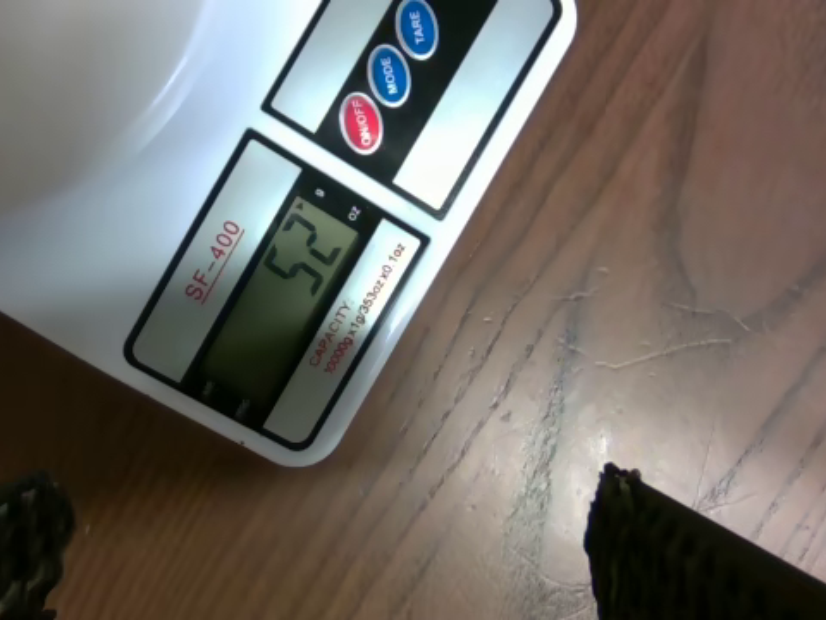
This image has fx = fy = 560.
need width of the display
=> 0.8 inches
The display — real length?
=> 2.1 inches
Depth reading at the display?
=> 5.8 inches
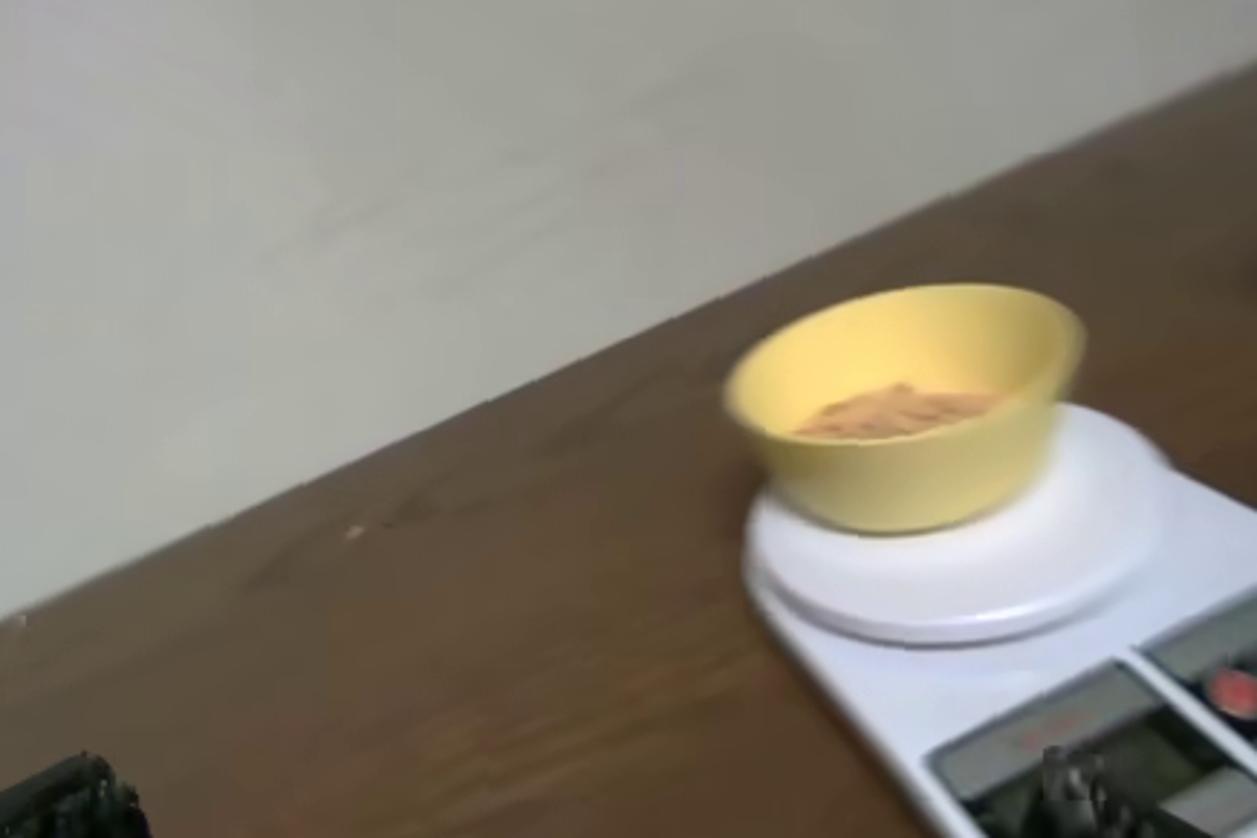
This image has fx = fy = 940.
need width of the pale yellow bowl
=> 4.1 inches
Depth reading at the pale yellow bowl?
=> 14.7 inches
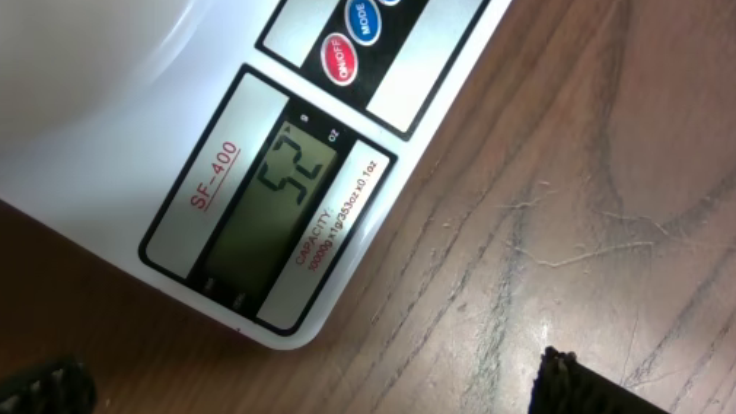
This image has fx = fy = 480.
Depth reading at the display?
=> 5.8 inches
